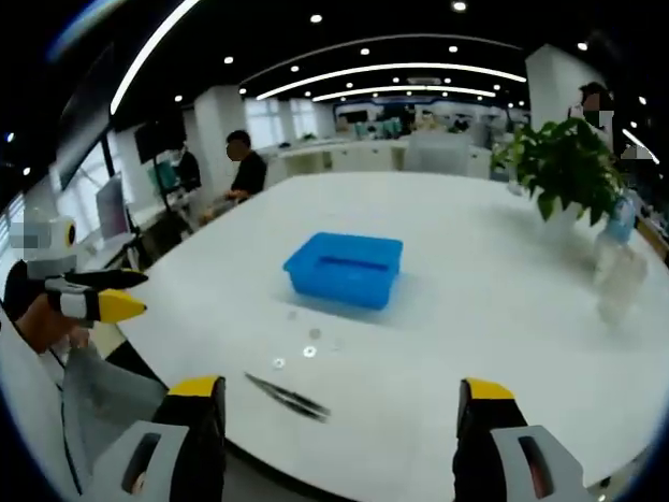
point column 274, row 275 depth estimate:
0.434 metres
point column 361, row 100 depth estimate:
4.943 metres
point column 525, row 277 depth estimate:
0.311 metres
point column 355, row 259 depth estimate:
0.417 metres
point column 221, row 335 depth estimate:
0.311 metres
